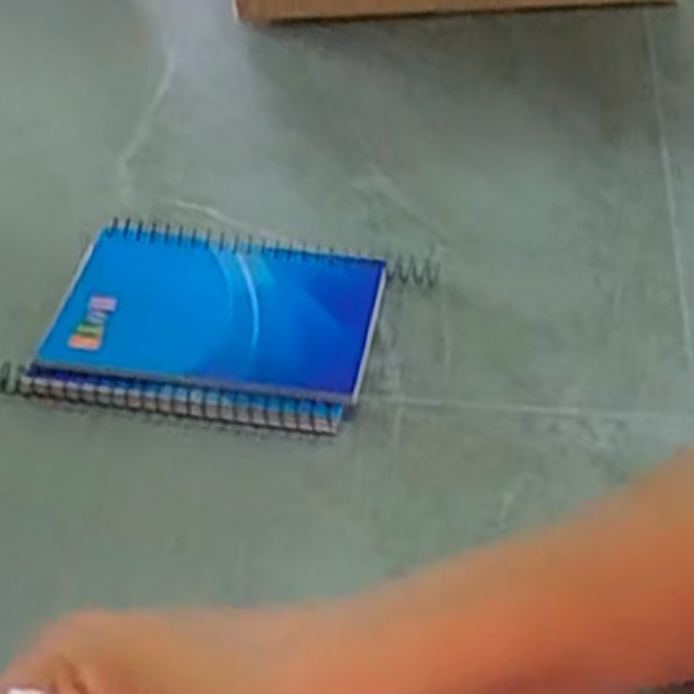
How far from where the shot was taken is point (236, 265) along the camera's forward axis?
0.506 meters

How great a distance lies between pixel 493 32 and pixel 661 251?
0.680ft

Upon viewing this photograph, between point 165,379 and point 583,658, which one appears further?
point 165,379

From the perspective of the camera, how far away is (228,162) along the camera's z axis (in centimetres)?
56.8

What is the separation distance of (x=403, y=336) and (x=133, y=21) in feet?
1.026

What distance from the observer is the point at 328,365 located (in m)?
0.464

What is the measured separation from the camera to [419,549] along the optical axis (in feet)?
1.390

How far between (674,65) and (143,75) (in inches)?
11.98

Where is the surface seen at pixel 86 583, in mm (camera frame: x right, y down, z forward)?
(-93, 85, 430)

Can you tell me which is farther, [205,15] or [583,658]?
[205,15]

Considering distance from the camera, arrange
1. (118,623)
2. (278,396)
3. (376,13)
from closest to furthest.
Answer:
1. (118,623)
2. (278,396)
3. (376,13)

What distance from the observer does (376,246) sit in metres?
0.527

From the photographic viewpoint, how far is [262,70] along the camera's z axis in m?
0.621

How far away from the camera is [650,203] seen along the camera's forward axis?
1.779 feet

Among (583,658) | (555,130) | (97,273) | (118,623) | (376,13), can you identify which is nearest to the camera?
(118,623)

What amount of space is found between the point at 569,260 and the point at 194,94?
0.752ft

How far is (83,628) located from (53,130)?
0.383 m

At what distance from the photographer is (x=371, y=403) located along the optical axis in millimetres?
467

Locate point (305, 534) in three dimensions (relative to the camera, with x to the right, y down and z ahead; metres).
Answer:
(-0.015, 0.070, 0.435)

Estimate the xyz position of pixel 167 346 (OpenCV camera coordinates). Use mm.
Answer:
(-74, -1, 475)

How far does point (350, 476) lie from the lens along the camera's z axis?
1.464 feet

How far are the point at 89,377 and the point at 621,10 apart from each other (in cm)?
39.4
